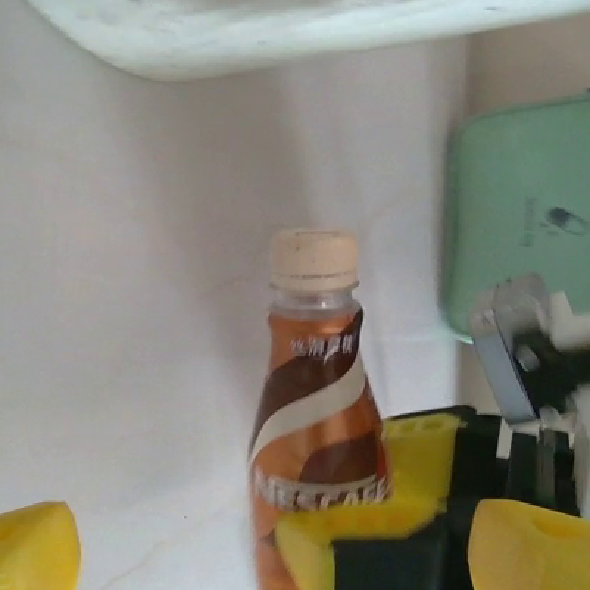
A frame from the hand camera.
whats the distance gripper tips -> the bottle seen at (317, 448)
[a] 3 cm
[b] 12 cm
[c] 6 cm
[d] 23 cm
[b] 12 cm
